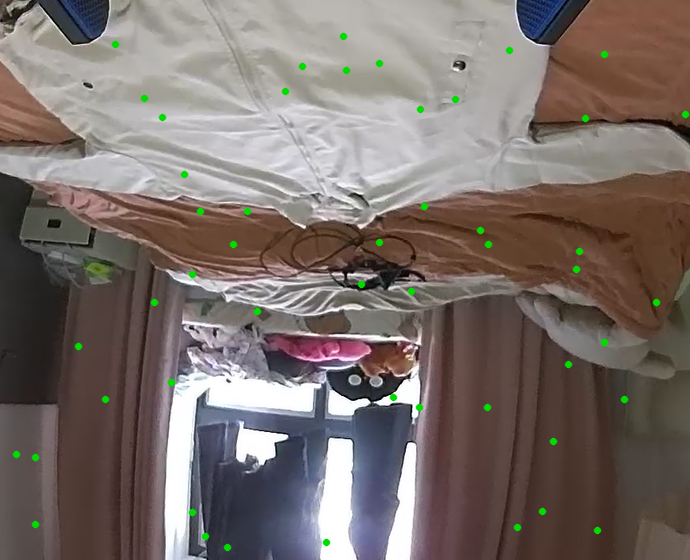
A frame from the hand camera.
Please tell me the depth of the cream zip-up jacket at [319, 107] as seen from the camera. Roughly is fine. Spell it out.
Fifty-eight centimetres

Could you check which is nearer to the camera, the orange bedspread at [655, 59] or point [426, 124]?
The orange bedspread at [655, 59]

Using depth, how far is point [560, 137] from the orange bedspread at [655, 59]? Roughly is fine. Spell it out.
Twenty centimetres

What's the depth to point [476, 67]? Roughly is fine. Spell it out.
Forty-nine centimetres

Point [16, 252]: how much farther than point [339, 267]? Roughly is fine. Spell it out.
Fifty-seven centimetres

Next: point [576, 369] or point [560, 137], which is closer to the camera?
Point [560, 137]

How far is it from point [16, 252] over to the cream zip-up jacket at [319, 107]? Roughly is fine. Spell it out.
One hundred ninety-three centimetres

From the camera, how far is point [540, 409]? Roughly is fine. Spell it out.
One hundred eighty-nine centimetres

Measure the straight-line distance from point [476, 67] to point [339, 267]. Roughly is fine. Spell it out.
Eighty-four centimetres

